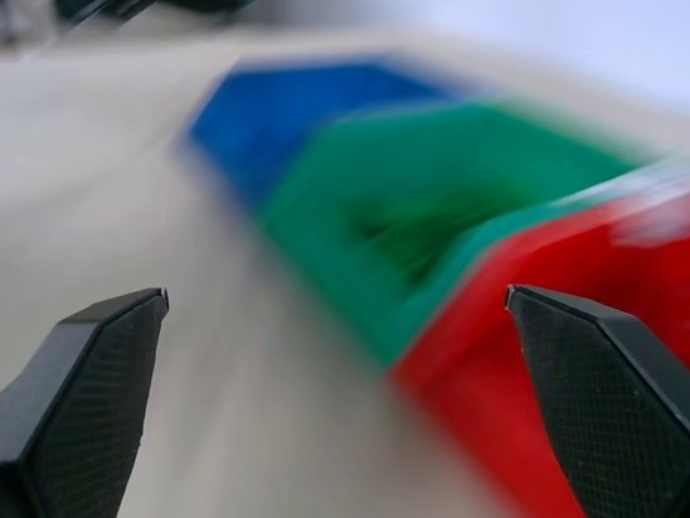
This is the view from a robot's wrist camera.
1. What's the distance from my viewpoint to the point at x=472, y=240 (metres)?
The distance from the camera to the point at x=472, y=240 is 0.188 m.
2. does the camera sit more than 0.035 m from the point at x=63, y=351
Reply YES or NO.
YES
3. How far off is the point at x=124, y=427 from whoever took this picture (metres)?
Looking through the camera, the point at x=124, y=427 is about 0.075 m away.
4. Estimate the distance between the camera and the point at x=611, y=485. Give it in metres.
The z-distance from the camera to the point at x=611, y=485 is 0.071 m.
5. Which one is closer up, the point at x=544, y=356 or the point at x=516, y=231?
The nearer to the camera, of the point at x=544, y=356 and the point at x=516, y=231, is the point at x=544, y=356.
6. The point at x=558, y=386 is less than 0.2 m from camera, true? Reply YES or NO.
YES
